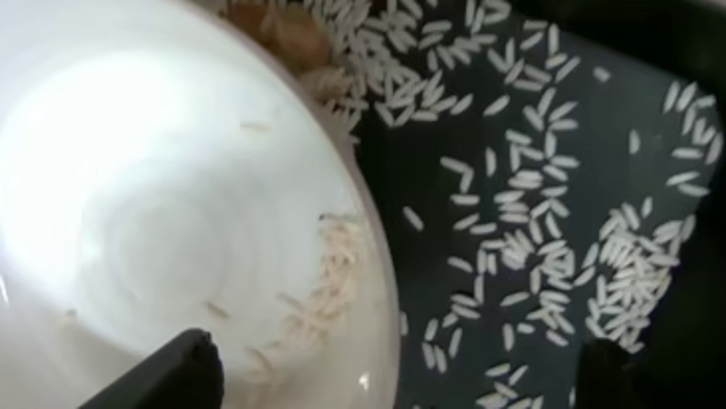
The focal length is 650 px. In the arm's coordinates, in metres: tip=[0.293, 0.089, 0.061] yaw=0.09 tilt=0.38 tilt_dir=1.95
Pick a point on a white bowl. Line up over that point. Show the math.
White bowl: at (56, 167)
Where the gripper would land: (426, 247)
Error right in the picture ≈ -0.083 m
Error up in the picture ≈ 0.021 m
Picture right, in the arm's axes = (cos(yaw), sin(yaw)) = (cos(0.09), sin(0.09)) = (0.996, 0.090)
Picture up, in the arm's axes = (-sin(yaw), cos(yaw)) = (-0.090, 0.996)
Move = error right * picture right + error up * picture up = -0.083 * (0.996, 0.090) + 0.021 * (-0.090, 0.996) = (-0.085, 0.013) m
Goal = tip + move = (0.293, 0.089) + (-0.085, 0.013) = (0.208, 0.102) m
Distance to move = sqrt((-0.085)^2 + 0.013^2) = 0.086 m
Lined up before the move (within 0.02 m)? 0.086 >= 0.02, so no
